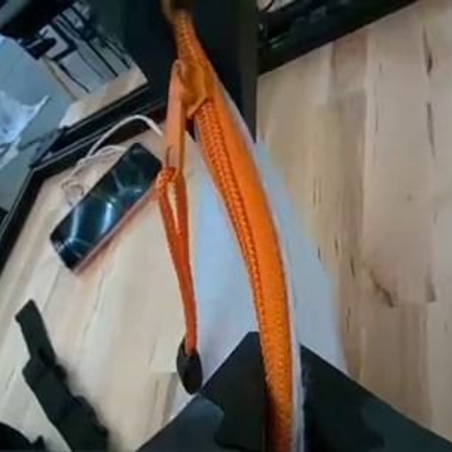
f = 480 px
**What's the biggest dimension of the phone (centimeters)? Round it.**
15 centimeters

**For this photo, is the strap or the phone closer to the camera?**
The strap

